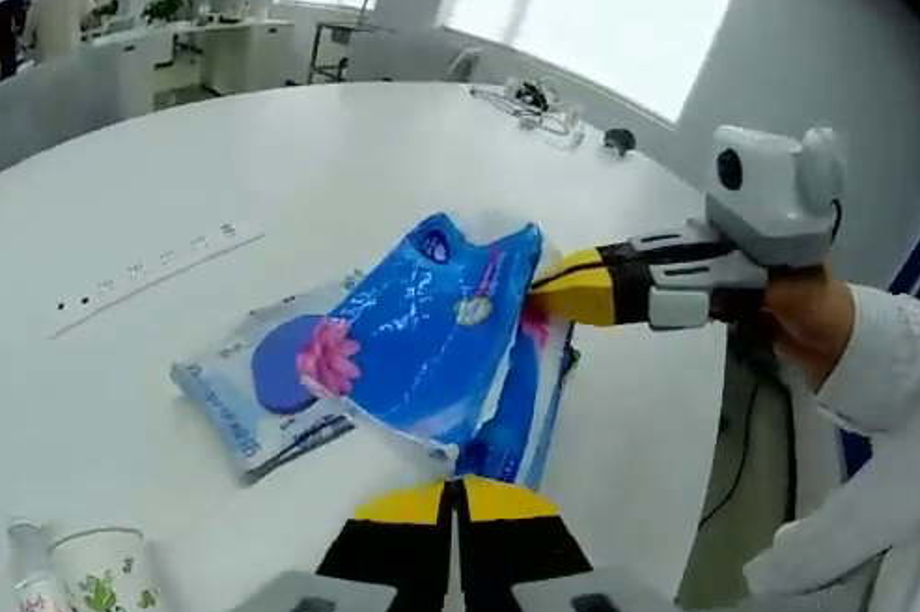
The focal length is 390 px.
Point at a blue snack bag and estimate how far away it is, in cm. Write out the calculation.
Location: (409, 351)
Opposite edges: (362, 280), (508, 348)
Size in pixels = √((508 - 362)² + (348 - 280)²) = 161 px
True size ≈ 7.1 cm
Depth = focal length · true size / size in pixels = 390 · 7.1 / 161 = 17.2 cm
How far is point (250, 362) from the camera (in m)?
0.29
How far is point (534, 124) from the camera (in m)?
1.20
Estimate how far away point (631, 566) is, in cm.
25.0
